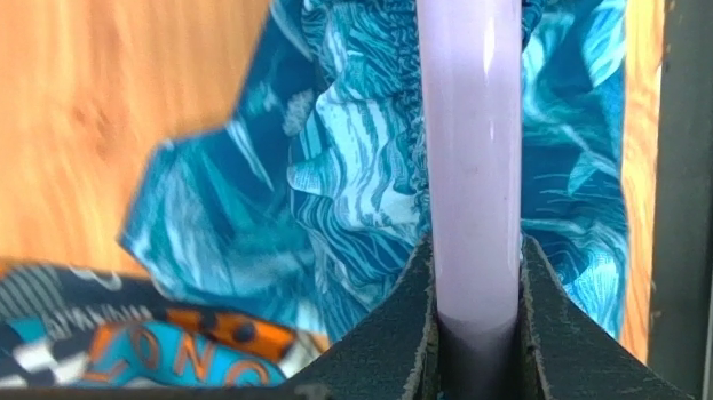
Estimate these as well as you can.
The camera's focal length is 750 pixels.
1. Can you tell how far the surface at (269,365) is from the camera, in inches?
14.2 in
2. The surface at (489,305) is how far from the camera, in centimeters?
10.3 cm
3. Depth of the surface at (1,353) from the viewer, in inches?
16.6 in
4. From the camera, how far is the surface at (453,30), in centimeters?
8.3 cm
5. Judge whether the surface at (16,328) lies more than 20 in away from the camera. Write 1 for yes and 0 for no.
0
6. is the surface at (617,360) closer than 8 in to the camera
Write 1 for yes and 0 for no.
1
